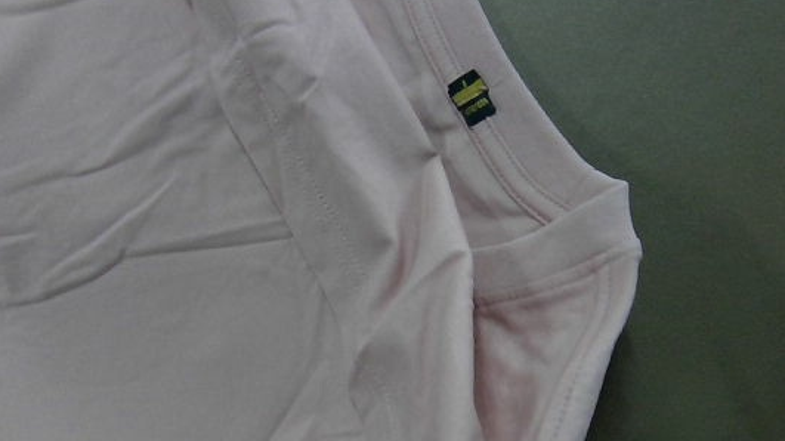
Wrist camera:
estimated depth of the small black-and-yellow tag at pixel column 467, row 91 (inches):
9.4
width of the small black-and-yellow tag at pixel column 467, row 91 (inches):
0.5
